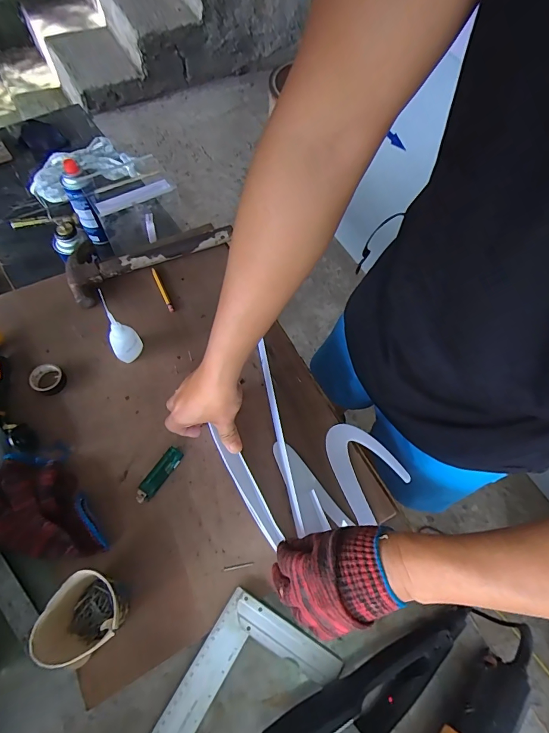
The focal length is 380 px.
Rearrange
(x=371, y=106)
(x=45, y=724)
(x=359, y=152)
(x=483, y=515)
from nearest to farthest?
(x=371, y=106)
(x=359, y=152)
(x=45, y=724)
(x=483, y=515)

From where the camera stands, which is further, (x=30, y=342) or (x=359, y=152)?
(x=30, y=342)

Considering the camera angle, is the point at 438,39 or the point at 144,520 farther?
the point at 144,520

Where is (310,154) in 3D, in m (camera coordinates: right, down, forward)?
(0.027, -0.159, 0.285)

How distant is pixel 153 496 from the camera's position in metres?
0.51

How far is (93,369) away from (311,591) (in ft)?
1.45

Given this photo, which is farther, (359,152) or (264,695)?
(264,695)

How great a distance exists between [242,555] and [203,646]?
103mm

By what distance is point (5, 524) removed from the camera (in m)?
0.45

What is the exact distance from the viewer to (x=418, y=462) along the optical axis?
0.61 metres

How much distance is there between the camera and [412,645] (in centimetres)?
43.6

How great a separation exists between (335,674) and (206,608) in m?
0.17

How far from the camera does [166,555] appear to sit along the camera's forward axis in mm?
482

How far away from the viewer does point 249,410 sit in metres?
0.57

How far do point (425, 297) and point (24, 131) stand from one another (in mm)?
1229

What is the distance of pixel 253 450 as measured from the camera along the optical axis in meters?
0.56

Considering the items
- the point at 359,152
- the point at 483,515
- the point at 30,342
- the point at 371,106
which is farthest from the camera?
the point at 483,515

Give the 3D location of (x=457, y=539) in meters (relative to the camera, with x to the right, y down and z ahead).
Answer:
(0.166, 0.156, 0.344)

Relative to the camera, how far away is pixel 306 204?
0.32 meters

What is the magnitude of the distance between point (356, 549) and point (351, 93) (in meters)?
0.38

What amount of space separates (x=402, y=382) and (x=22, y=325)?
592mm

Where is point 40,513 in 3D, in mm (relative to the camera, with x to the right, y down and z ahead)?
(-283, 178, 459)

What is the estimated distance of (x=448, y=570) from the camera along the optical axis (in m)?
0.33
